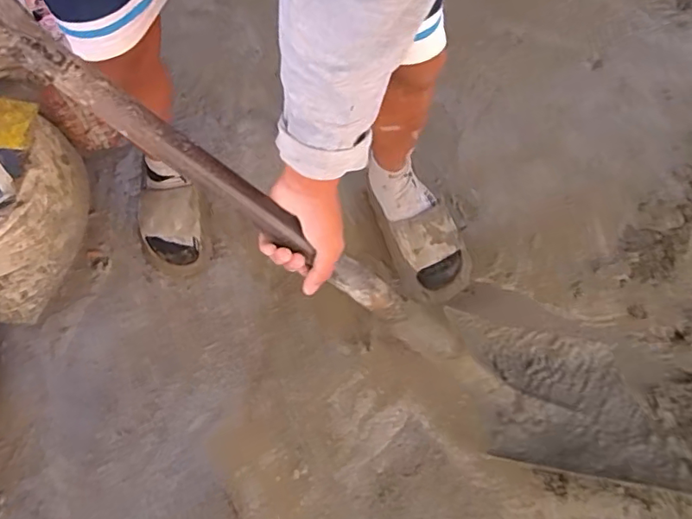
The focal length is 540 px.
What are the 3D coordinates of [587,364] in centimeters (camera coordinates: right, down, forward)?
(32.9, 14.2, 82.4)

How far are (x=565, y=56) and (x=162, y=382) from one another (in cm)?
109.7

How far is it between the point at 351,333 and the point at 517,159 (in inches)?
19.68

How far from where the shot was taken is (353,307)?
1016 mm

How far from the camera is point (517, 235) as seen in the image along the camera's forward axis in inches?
42.97

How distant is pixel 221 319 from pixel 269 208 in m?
0.477

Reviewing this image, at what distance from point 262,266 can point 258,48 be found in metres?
0.507

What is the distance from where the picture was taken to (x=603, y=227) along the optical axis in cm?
111.0

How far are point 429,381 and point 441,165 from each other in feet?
1.425

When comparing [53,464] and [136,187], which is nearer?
[53,464]

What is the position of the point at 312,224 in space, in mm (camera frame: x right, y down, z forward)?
(-36, -36, 539)

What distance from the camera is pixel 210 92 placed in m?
1.123

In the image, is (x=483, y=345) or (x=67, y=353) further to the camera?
(x=67, y=353)

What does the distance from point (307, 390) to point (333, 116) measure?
24.96 inches

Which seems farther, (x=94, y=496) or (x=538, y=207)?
(x=538, y=207)

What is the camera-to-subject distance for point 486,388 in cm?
68.7

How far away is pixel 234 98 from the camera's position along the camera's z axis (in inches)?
44.21

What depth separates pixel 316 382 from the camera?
96.9 centimetres

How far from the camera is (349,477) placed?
0.931 m

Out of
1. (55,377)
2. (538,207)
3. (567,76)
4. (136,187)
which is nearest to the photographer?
(55,377)

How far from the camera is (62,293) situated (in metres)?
0.961

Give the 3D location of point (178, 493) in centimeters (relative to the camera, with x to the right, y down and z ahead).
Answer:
(-27.5, 37.4, 88.2)

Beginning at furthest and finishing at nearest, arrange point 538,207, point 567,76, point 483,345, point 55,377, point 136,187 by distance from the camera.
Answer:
point 567,76
point 538,207
point 136,187
point 55,377
point 483,345
